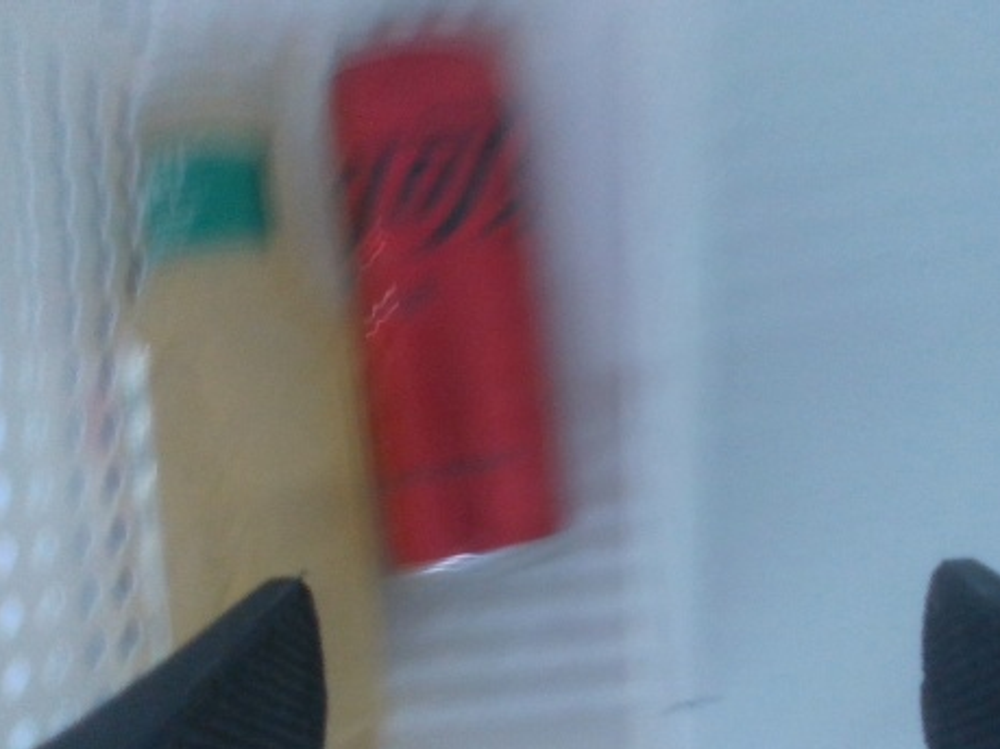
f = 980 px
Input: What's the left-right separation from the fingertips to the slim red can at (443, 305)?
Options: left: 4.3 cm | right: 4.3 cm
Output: left: 4.3 cm
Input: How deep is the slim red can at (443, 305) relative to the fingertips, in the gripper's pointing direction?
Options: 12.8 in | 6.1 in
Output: 6.1 in
